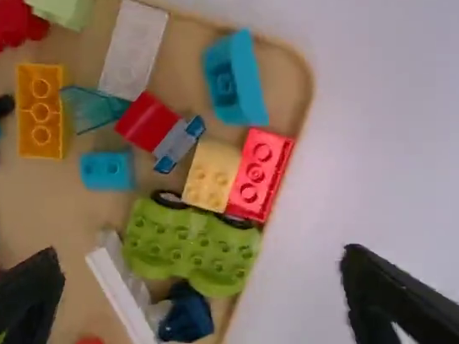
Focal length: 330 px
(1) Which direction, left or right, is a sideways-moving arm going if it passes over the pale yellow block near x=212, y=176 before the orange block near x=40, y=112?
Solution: left
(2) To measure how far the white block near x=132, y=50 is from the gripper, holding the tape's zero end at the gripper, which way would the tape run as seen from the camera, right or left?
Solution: left
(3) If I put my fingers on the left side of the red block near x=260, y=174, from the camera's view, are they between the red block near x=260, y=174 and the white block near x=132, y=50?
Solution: yes
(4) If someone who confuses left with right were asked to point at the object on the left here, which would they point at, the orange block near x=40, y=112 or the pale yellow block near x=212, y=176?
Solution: the pale yellow block
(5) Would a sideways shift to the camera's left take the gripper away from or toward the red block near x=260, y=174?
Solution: away from
